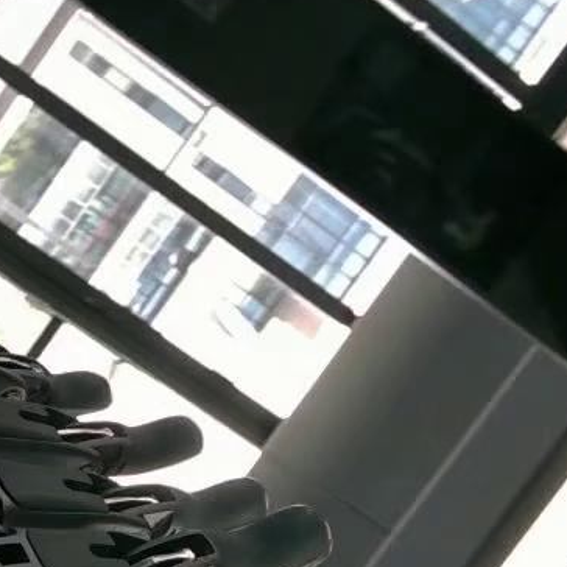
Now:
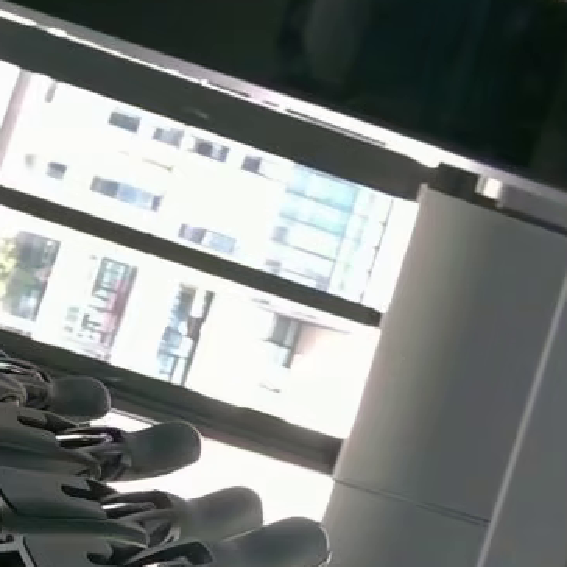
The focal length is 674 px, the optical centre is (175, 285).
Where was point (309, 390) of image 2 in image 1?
[266, 365]
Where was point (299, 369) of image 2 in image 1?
[268, 337]
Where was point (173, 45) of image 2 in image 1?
[215, 87]
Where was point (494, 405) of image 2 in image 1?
[428, 432]
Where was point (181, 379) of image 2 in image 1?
[154, 309]
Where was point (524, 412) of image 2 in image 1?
[452, 446]
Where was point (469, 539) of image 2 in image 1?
[363, 541]
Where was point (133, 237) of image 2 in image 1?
[146, 170]
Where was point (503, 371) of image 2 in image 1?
[447, 405]
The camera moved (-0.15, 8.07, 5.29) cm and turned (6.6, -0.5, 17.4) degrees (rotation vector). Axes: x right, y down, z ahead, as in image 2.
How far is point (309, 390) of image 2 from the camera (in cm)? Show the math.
Same point in image 1: (266, 365)
Lens distortion: small
Corrected for the turn = (266, 365) rotated by (-6.6, 0.5, -17.4) degrees = (306, 411)
Disparity in y = 411 − 390 = 21 px
Pixels from centre = 411 − 285 = 126 px
Depth = (focal length × move down − pixels from centre × move ahead) / disparity = (674 × 8.07 − 126 × 5.29) / 21 = (5439.18 − 666.54) / 21 = 4772.64 / 21 = 227.3 cm
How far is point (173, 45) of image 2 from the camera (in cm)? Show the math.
Same point in image 1: (215, 87)
Lens distortion: small
Corrected for the turn = (215, 87) rotated by (-6.6, 0.5, -17.4) degrees = (172, 164)
Disparity in y = 164 − 45 = 119 px
Pixels from centre = 164 − 285 = -121 px
Depth = (focal length × move down − pixels from centre × move ahead) / disparity = (674 × 8.07 − (-121) × 5.29) / 119 = (5439.18 − (-640.09)) / 119 = 6079.27 / 119 = 51.1 cm
